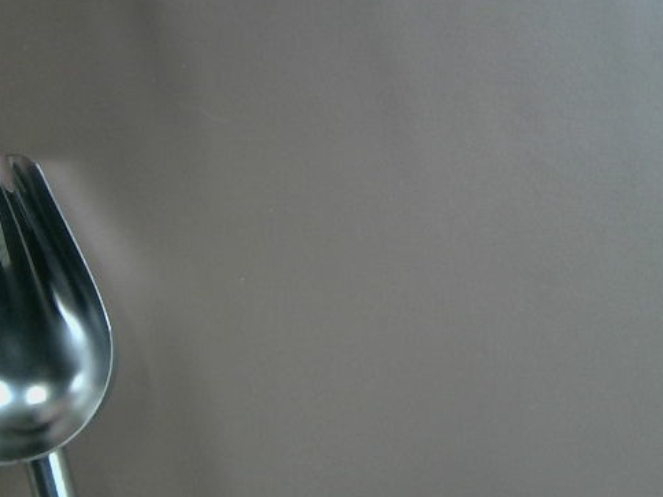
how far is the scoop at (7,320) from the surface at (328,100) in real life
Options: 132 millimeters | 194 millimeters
194 millimeters
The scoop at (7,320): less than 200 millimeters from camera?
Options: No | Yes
No
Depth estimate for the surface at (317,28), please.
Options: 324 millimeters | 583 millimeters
324 millimeters
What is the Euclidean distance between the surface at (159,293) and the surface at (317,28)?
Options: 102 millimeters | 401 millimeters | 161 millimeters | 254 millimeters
161 millimeters
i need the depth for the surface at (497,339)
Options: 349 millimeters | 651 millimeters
349 millimeters
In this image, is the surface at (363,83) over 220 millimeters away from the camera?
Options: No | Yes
Yes
